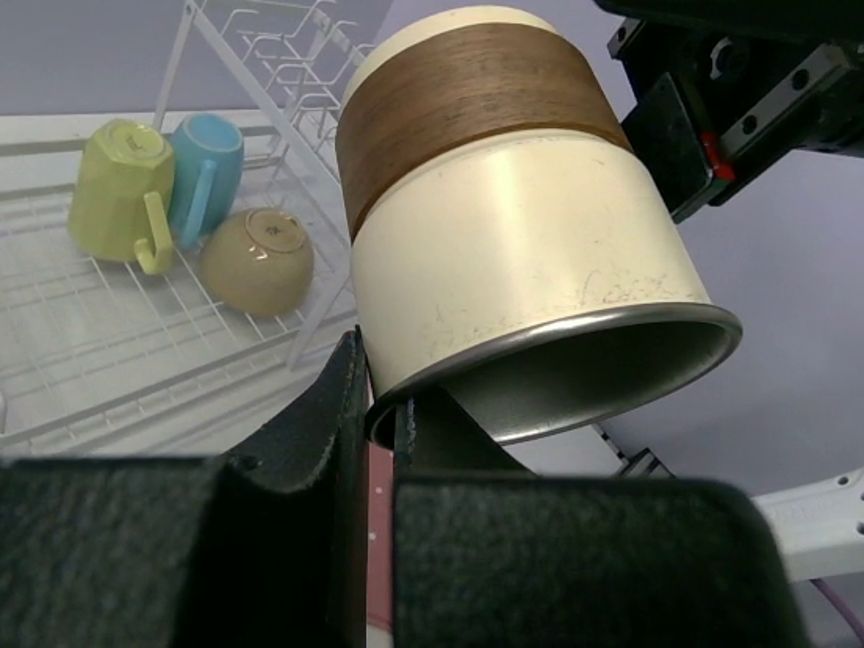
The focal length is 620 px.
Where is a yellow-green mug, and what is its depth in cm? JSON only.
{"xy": [116, 221], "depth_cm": 52.8}
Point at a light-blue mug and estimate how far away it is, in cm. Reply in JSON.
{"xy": [207, 143], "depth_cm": 57.0}
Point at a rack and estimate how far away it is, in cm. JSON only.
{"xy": [68, 351], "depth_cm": 53.1}
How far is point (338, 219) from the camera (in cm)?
81.8
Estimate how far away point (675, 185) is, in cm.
21.8
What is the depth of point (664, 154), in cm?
22.4
